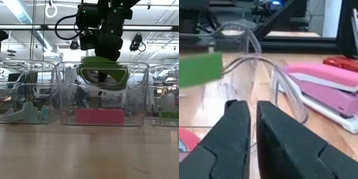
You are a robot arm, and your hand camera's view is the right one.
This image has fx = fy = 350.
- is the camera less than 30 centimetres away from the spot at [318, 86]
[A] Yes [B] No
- B
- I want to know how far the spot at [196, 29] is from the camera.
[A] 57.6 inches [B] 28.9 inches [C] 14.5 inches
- B
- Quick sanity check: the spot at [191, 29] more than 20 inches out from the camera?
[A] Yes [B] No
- A
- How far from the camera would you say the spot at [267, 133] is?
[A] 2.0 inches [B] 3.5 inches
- B
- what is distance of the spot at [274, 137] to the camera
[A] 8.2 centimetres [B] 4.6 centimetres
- A
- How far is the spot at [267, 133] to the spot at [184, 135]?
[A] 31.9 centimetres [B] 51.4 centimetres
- A
